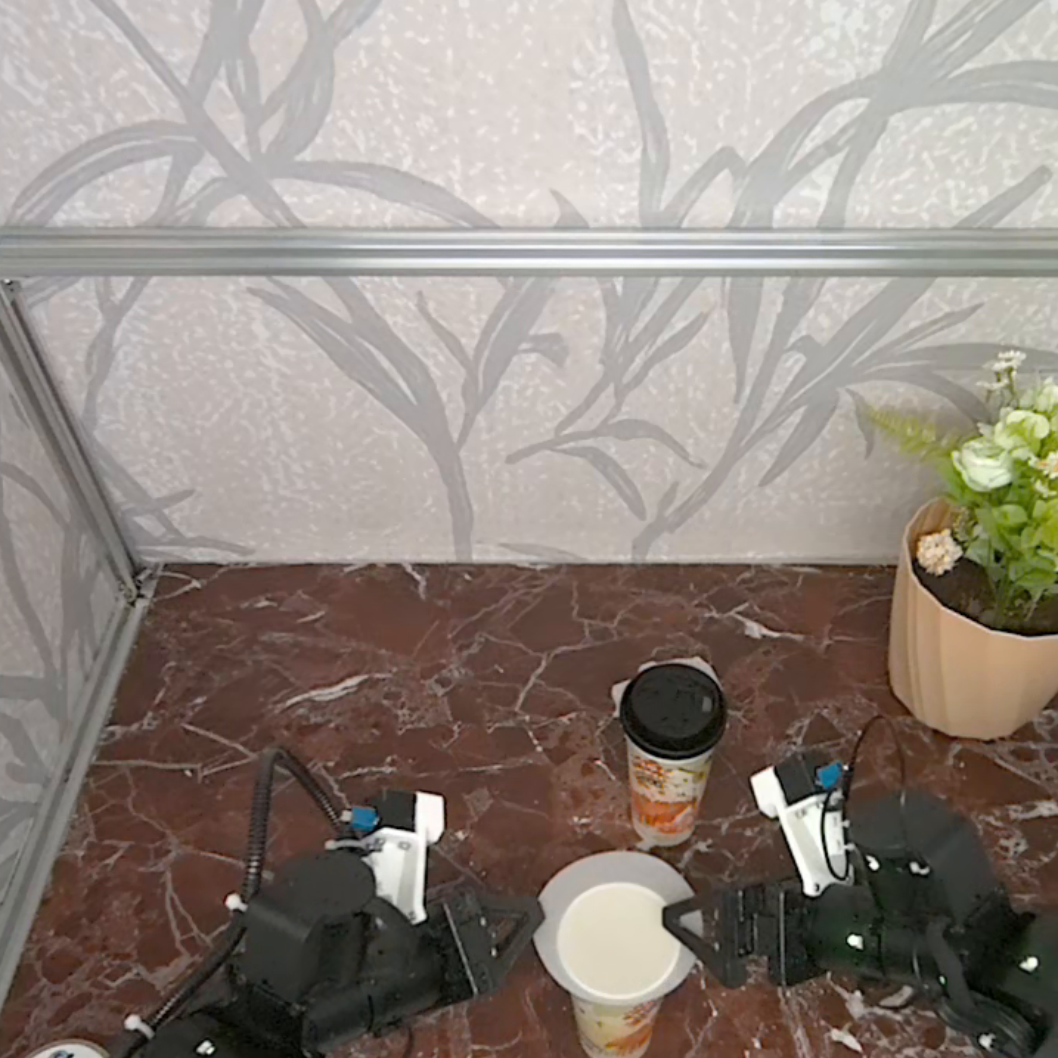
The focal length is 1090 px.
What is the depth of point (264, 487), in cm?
118.9
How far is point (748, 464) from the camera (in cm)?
118.0
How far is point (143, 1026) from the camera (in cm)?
60.0
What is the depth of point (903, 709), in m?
1.101
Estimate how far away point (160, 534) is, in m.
1.237
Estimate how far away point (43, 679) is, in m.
1.116
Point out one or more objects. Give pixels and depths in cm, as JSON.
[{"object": "near printed paper cup", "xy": [669, 791], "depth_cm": 92.0}, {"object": "left black cup lid", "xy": [667, 710], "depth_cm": 88.1}, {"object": "green white artificial flowers", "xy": [1046, 490], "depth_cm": 85.3}, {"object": "pink ribbed flower pot", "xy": [961, 667], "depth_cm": 98.1}]
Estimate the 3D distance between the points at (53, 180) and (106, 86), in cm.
10.6
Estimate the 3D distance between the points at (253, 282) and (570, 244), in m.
0.299
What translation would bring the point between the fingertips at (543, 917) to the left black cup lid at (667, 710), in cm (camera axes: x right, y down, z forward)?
9.5, -14.1, 11.2
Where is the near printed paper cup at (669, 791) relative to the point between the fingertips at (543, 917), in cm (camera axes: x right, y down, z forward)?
9.9, -7.1, 15.1
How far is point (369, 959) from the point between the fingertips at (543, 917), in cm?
14.7
